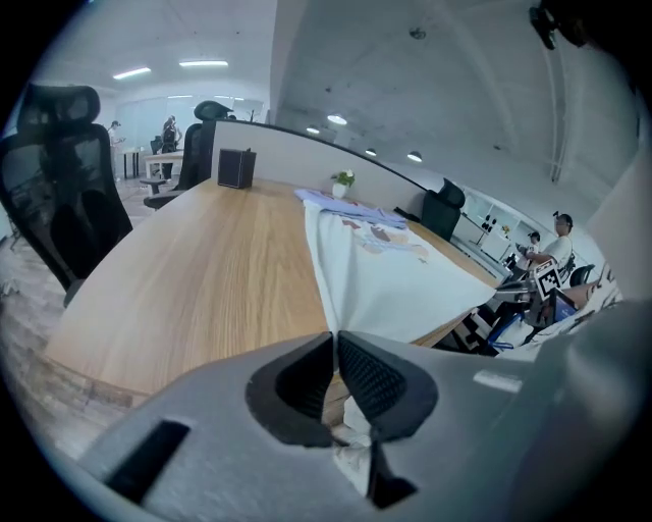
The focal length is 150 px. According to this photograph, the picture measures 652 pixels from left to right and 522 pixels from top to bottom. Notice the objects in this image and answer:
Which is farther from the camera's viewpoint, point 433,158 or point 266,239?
point 433,158

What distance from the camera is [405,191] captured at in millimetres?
992

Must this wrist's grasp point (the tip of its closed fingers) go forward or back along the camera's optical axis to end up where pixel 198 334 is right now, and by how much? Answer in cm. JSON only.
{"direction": "back", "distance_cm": 2.2}

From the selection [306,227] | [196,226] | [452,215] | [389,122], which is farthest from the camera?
[389,122]

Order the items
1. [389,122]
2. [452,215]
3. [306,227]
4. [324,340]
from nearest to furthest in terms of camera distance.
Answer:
[324,340] < [306,227] < [452,215] < [389,122]

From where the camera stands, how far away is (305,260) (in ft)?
0.71

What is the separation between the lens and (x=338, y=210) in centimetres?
47.8

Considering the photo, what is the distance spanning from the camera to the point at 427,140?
4.16 metres

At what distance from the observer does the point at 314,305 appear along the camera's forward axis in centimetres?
15.4

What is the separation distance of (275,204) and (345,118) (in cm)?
445.4

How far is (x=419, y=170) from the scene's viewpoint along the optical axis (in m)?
5.38

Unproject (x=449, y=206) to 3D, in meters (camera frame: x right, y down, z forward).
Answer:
(0.972, -0.430, 1.063)

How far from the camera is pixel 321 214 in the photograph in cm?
41.8

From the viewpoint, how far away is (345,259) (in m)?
0.25

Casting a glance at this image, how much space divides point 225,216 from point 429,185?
6.86 metres

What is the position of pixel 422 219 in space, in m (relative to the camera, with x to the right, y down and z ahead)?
(0.675, -0.290, 1.047)

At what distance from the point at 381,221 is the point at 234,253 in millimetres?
488

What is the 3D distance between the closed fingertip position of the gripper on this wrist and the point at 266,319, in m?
0.07

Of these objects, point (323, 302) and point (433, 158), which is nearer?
point (323, 302)

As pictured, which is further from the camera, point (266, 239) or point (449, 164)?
point (449, 164)

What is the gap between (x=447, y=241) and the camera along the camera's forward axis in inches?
46.94

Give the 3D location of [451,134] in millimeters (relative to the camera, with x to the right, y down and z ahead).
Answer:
(3504, -3656, 3077)

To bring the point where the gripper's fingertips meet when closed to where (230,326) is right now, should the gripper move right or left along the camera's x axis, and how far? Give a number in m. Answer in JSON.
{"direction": "left", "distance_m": 0.090}

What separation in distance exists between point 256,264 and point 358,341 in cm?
14.7

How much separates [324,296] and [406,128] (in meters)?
6.34

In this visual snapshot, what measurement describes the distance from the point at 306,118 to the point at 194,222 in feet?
22.20

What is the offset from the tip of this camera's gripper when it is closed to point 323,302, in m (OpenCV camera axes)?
(-0.018, -0.006, 0.052)
